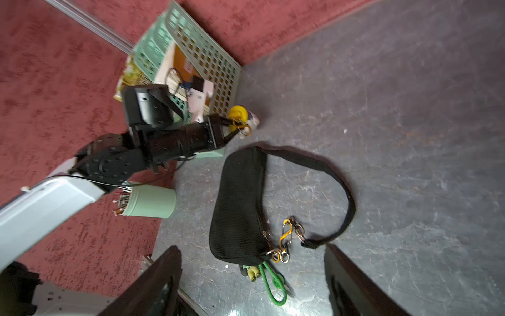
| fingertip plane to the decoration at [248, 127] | 36.4 centimeters |
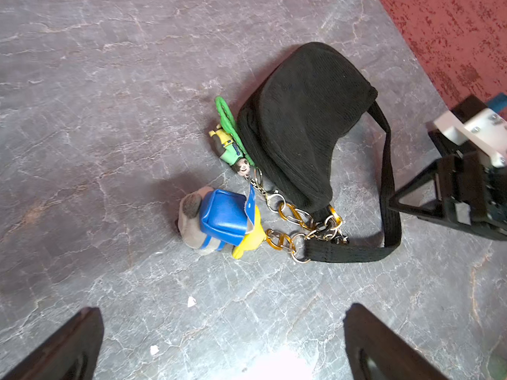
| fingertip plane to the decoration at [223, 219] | 11.8 centimeters |
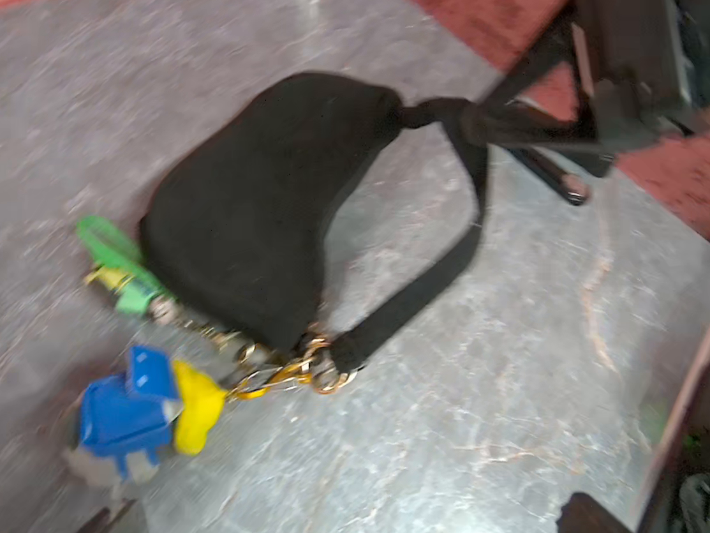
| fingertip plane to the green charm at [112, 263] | 22.0 centimeters |
